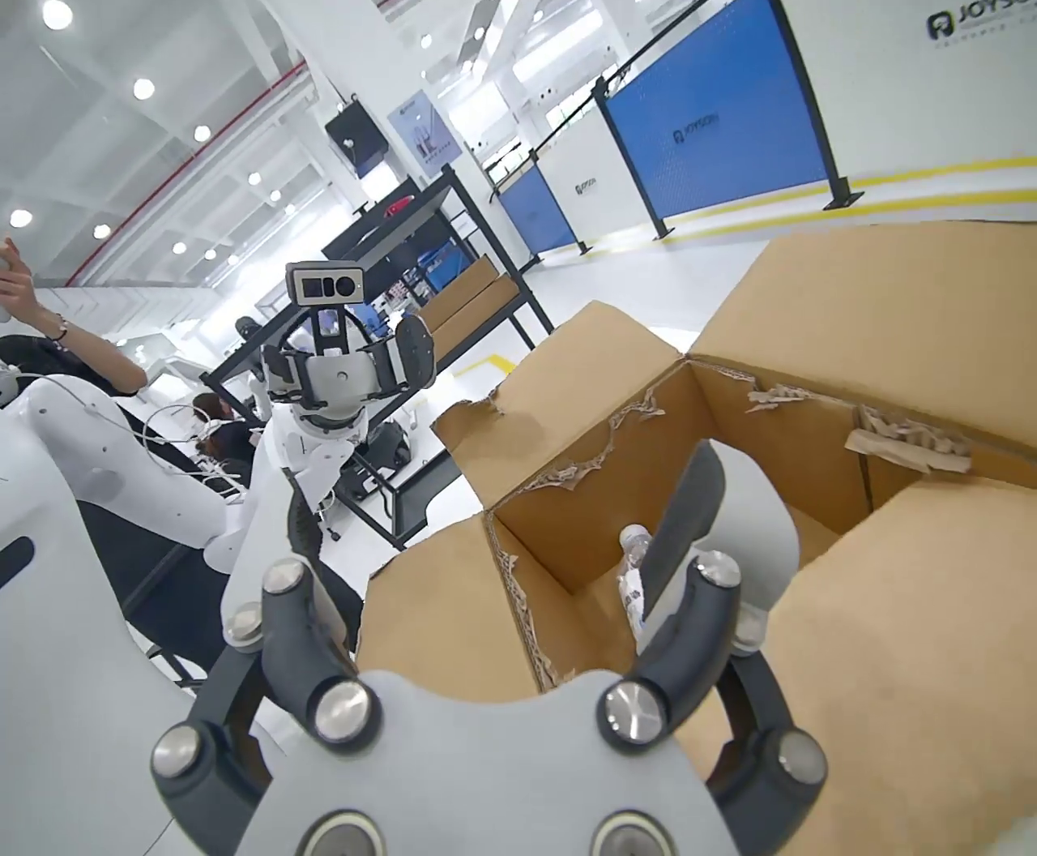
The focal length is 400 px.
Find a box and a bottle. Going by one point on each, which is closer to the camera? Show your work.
Box: at (898, 652), depth ≈ 13.8 cm
Bottle: at (635, 539), depth ≈ 36.9 cm
Comparison: 13.8 < 36.9
Answer: box
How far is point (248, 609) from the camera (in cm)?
7.8
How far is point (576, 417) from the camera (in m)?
0.360
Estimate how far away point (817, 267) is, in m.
0.272
